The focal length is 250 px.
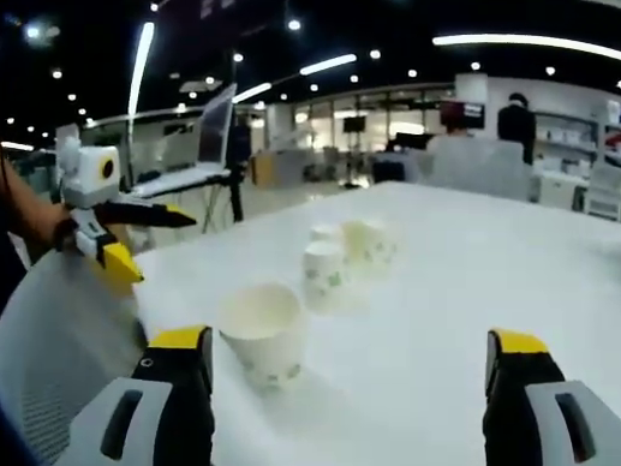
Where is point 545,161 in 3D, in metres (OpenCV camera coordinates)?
(4.142, -1.247, 2.943)

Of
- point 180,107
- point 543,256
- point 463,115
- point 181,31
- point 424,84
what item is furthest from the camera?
point 180,107

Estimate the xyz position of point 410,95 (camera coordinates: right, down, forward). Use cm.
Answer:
(220.4, -316.4, 489.4)

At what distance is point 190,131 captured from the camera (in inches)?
231.37

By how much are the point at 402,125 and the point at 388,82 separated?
1111mm

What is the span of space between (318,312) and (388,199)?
0.673 m

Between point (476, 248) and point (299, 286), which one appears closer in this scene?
point (299, 286)

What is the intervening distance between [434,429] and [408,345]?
0.371 ft

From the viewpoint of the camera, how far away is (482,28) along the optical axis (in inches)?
81.33

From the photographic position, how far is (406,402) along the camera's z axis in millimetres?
182

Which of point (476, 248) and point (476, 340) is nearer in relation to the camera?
point (476, 340)

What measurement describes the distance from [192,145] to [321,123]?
11.335 feet

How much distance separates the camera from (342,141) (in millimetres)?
5688

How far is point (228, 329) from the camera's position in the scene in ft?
0.604

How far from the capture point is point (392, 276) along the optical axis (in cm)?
40.1

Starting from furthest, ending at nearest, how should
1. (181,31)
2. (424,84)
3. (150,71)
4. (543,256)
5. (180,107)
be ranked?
1. (180,107)
2. (424,84)
3. (150,71)
4. (181,31)
5. (543,256)

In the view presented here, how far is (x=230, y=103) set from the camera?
23.86 inches

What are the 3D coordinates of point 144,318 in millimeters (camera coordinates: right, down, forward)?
(-257, 131, 313)

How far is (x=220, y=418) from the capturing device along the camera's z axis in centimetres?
17.7

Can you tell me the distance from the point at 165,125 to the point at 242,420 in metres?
7.201

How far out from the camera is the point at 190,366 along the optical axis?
74mm

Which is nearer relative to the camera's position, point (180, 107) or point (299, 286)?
point (299, 286)

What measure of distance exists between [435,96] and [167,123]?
263.03 inches
